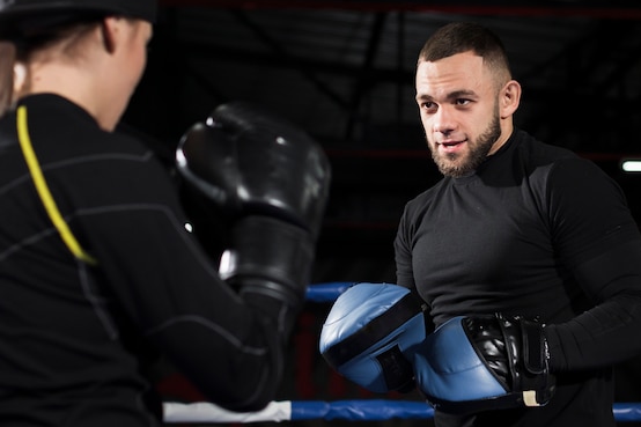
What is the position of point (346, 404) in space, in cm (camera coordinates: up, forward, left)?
(-59, 268, -8)

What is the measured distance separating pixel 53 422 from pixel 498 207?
106cm

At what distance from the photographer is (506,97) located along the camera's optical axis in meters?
1.87

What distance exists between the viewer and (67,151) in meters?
0.90

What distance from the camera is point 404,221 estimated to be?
1.99m

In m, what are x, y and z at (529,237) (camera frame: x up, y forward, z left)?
(-0.05, 1.66, -0.40)

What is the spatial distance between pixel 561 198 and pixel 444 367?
0.38 m

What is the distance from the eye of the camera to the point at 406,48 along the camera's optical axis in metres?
7.68

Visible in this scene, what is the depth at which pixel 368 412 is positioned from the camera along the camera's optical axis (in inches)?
106

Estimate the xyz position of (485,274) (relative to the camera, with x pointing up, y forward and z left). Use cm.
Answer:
(-12, 170, -32)

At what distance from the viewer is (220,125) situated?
3.65ft

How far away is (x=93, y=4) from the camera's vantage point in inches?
37.5

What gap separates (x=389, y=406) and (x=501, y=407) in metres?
1.20

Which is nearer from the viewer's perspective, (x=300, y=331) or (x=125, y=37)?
(x=125, y=37)

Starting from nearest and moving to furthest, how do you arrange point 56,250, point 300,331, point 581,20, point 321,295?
point 56,250, point 321,295, point 581,20, point 300,331

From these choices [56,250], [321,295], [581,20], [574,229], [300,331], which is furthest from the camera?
[300,331]

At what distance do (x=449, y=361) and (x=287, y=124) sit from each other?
0.65 metres

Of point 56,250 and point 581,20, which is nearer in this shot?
point 56,250

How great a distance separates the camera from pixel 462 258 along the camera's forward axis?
1.74m

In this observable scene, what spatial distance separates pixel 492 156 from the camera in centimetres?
183

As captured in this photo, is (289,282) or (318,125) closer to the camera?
(289,282)

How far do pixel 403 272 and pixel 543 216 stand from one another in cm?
42

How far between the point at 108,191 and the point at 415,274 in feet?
3.55
